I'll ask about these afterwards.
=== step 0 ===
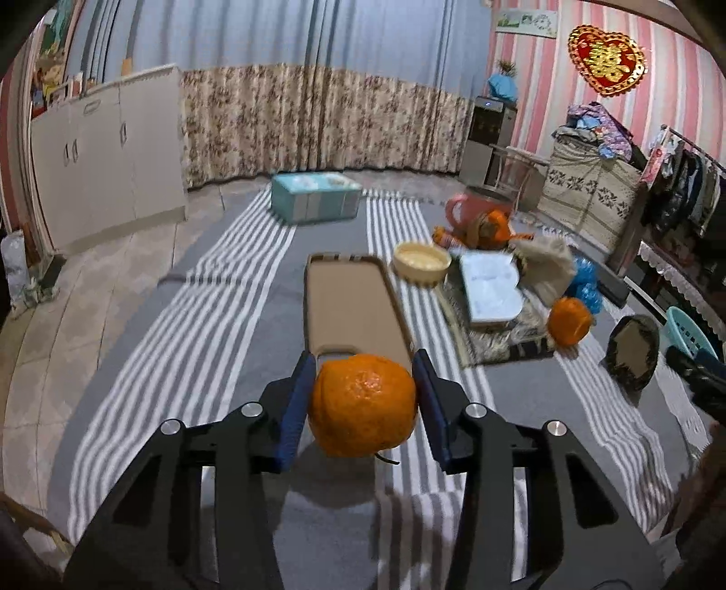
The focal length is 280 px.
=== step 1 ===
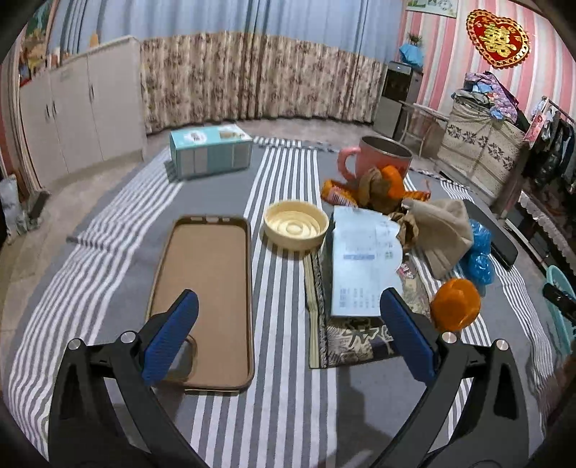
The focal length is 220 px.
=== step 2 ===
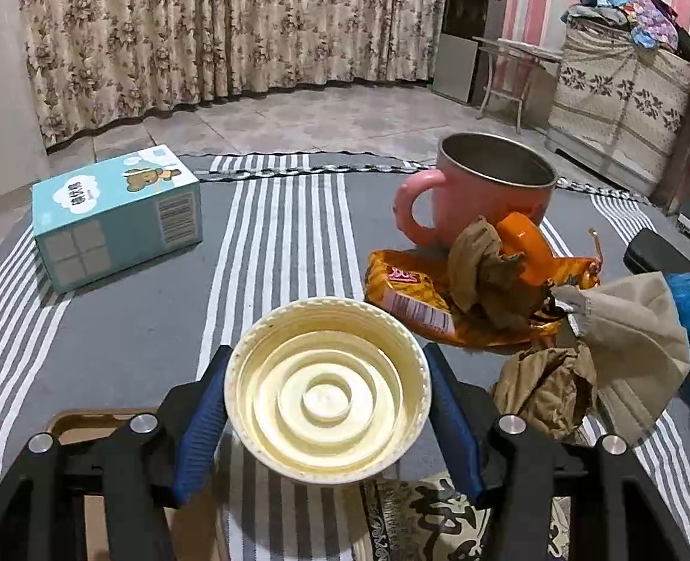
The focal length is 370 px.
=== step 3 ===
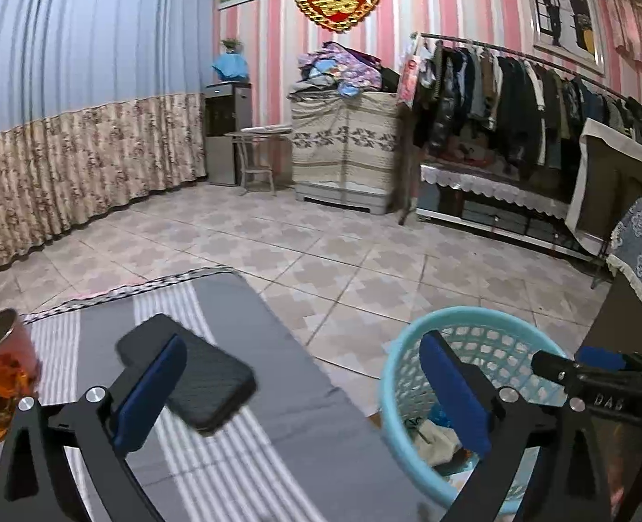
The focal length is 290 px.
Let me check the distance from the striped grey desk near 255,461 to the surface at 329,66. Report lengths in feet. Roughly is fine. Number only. 7
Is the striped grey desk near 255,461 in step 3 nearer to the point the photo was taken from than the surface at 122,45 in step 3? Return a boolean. True
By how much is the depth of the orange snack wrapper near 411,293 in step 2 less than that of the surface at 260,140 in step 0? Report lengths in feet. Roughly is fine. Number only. 5
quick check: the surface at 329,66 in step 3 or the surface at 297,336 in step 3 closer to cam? surface at 297,336 in step 3
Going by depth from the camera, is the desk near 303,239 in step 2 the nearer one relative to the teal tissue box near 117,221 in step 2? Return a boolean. False
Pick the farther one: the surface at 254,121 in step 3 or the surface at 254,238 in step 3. surface at 254,121 in step 3
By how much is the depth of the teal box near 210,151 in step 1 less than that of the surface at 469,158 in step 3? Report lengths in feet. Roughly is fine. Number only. 5
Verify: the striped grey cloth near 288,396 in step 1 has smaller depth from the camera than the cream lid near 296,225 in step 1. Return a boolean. True
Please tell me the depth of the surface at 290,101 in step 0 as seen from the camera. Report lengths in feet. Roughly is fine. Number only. 6
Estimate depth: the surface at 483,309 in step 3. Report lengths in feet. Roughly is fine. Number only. 1
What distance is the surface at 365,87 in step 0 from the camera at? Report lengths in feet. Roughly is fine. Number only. 6
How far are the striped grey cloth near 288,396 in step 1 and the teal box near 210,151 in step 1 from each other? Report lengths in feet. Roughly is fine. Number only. 1
